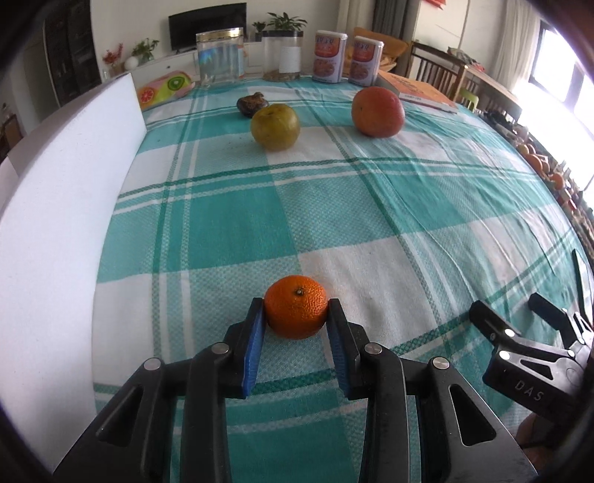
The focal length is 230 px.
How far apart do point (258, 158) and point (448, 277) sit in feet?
0.657

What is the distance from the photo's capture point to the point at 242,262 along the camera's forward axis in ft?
0.484

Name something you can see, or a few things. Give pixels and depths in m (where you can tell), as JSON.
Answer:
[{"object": "teal checked tablecloth", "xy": [371, 222], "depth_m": 0.173}, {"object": "white foam board", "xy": [67, 193]}, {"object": "fruit-print pouch", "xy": [165, 84], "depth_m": 0.298}, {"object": "large red-orange fruit", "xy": [378, 111], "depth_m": 0.216}, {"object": "small orange mandarin", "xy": [296, 306], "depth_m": 0.104}, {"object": "book", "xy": [419, 91], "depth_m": 0.391}]

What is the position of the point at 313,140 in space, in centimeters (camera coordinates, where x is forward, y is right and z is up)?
(23.7, 2.1, 11.8)

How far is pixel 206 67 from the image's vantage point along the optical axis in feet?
1.046

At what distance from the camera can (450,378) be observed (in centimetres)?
5.3

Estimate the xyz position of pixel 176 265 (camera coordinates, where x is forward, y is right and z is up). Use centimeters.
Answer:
(14.3, -8.1, -1.3)

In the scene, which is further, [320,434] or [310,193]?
[310,193]

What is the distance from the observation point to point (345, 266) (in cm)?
15.0

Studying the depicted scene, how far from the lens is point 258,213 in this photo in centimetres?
17.2

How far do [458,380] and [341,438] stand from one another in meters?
0.076

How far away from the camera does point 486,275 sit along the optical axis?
150mm

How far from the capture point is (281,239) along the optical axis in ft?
0.524

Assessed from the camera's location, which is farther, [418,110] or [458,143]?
[418,110]

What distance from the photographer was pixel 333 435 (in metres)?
0.090

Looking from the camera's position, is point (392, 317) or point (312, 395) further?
point (392, 317)

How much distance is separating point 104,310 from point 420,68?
8.492 feet

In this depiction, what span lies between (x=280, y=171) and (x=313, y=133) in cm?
8.6
